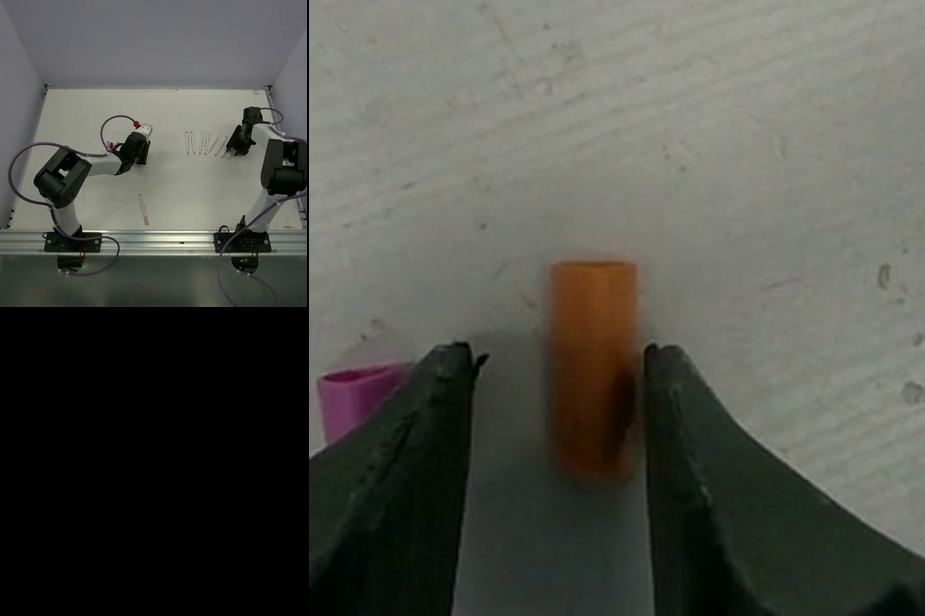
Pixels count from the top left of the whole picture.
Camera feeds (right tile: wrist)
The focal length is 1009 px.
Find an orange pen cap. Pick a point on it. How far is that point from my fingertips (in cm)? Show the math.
Where the fingertips would meet: pixel (573, 364), depth ≈ 14.8 cm
Orange pen cap: pixel (593, 364), depth ≈ 14.7 cm
Forward = object depth - fingertip depth = 14.7 - 14.8 = -0.1 cm
Right of the fingertips ≈ 0.3 cm
Down from the fingertips ≈ 0.0 cm
Total distance = √(forward² + right² + down²) = √((-0.1)² + 0.3² + 0.0²) = 0.3 cm
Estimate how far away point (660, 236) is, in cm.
15.3
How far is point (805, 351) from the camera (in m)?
0.155
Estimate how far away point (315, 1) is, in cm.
15.1
